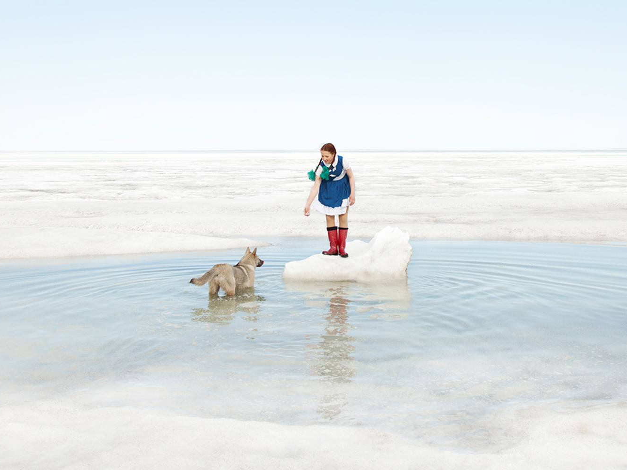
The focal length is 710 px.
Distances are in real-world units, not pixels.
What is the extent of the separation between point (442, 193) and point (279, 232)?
39.3 ft

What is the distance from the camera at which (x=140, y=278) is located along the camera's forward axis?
9589mm

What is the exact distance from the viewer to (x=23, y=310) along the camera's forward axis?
303 inches

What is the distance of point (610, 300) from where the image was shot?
783cm

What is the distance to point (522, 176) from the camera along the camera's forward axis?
125 feet

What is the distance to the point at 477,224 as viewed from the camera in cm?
1570

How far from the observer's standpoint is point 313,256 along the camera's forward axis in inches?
373

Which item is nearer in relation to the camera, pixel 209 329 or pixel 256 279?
pixel 209 329

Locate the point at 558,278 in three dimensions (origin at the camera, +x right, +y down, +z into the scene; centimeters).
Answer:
(319, 57, 916)

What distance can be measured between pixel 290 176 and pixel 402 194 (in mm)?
16321

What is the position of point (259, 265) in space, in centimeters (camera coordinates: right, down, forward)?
(-70, 39, 924)

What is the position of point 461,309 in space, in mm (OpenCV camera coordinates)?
(1565, 785, 7468)

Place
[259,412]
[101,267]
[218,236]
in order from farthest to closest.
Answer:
[218,236] → [101,267] → [259,412]

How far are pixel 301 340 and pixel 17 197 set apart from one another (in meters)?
21.7

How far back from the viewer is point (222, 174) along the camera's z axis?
1746 inches

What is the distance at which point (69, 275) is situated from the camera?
9939 mm

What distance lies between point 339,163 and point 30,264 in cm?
506

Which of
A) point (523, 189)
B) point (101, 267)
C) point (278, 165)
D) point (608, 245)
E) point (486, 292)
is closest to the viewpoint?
point (486, 292)

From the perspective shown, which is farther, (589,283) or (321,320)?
(589,283)

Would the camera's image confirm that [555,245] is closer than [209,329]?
No

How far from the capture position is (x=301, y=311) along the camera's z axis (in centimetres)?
746

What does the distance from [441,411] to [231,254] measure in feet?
25.9

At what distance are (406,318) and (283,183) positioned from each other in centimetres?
2662
